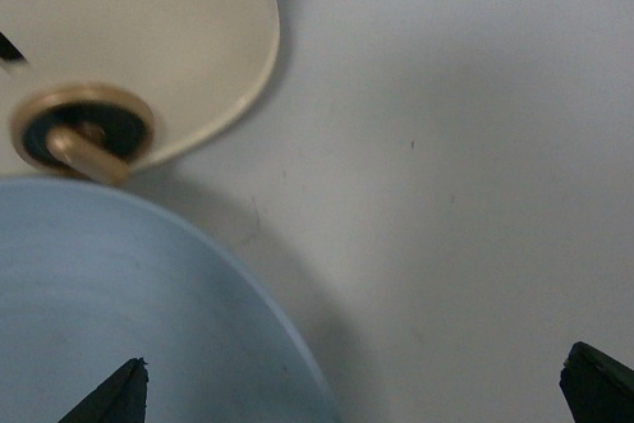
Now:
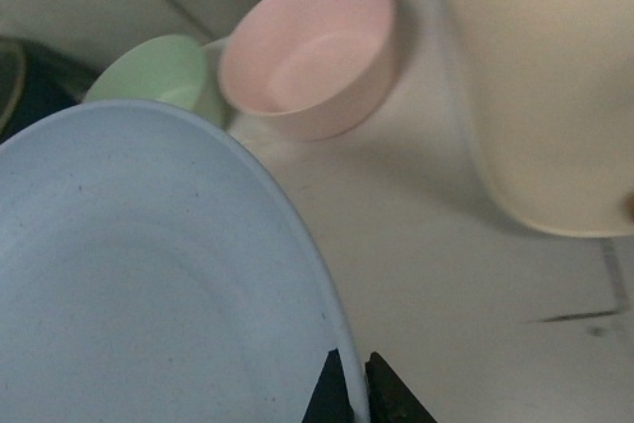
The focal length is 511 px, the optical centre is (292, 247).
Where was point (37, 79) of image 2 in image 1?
out of view
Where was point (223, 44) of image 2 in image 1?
out of view
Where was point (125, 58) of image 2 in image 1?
out of view
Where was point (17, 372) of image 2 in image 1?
out of view
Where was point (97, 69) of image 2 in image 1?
out of view
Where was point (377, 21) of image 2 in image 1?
out of view
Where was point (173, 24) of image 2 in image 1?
out of view
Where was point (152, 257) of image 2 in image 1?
out of view
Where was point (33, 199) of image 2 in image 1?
out of view
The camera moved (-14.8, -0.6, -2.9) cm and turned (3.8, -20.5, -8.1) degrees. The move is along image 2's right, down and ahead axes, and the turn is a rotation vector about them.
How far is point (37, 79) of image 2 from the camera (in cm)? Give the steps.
Same point in image 1: out of view, so can't triangulate
Depth ≈ 37.8 cm
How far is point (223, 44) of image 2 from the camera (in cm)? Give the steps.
Same point in image 1: out of view, so can't triangulate
Depth ≈ 42.2 cm
